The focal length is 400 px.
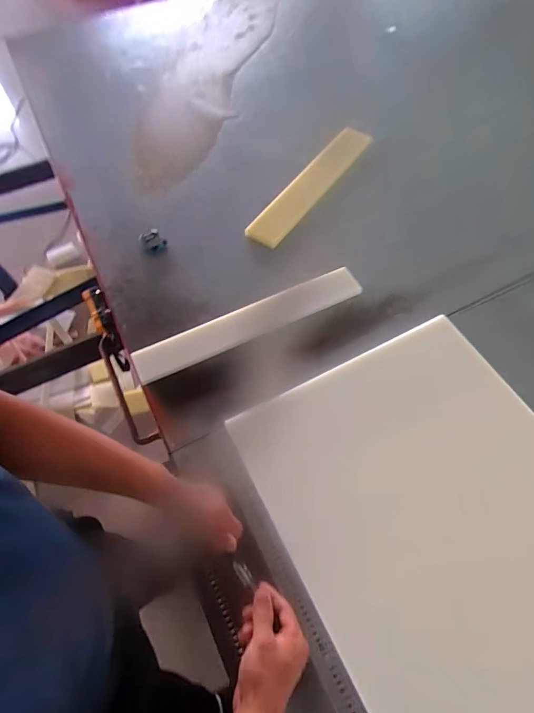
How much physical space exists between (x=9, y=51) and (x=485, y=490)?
7.372 ft

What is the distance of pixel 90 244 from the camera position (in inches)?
43.34

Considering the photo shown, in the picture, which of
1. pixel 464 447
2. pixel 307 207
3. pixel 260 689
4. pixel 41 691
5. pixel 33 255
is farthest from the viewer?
pixel 33 255

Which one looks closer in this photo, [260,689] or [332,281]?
[260,689]

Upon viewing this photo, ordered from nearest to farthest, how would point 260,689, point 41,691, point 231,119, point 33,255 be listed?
point 41,691 < point 260,689 < point 231,119 < point 33,255

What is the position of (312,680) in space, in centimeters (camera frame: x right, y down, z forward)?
(6.9, 49.3, 60.3)

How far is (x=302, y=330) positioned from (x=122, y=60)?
1519 mm

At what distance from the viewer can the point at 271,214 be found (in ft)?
3.512

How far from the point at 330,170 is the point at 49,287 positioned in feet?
4.451

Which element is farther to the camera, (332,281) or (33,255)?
(33,255)

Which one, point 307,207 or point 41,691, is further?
point 307,207

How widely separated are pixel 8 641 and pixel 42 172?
1509mm

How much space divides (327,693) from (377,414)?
50.3 centimetres

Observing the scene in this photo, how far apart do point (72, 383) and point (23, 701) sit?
1.448m

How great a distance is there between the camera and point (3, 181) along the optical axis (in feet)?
4.775

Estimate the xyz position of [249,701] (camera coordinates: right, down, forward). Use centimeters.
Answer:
(-1.8, 36.8, 42.2)

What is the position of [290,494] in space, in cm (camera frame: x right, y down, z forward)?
(5.4, 32.0, 91.8)

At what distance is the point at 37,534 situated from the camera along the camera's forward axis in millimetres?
330

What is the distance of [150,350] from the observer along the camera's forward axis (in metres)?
0.874

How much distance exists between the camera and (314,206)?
3.613 ft

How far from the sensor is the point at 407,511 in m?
0.856

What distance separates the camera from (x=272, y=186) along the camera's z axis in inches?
47.04

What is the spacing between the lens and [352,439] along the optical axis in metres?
0.899
